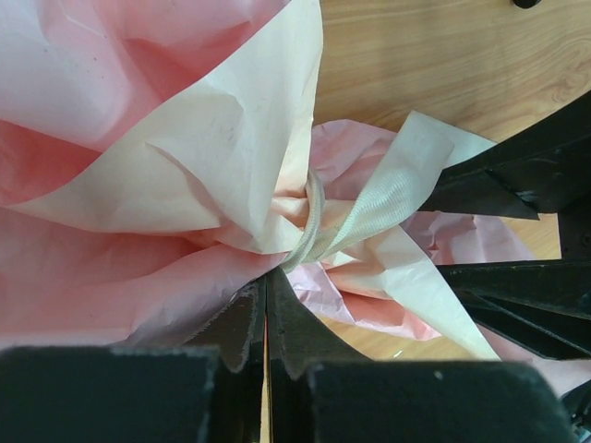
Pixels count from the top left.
Pixel column 394, row 354 is at a depth of 0.289 m.
Looking at pixel column 297, row 264 and pixel column 227, row 61, what sits nearer the lens is pixel column 227, row 61.
From the look of it, pixel column 529, row 161 is 0.153 m from the camera.
Measured in 3D, the distance from pixel column 41, row 245 to pixel column 297, row 264 is 0.093 m.
Measured from the camera, pixel column 587, row 76 sits behind pixel column 428, row 93 by 0.087 m.
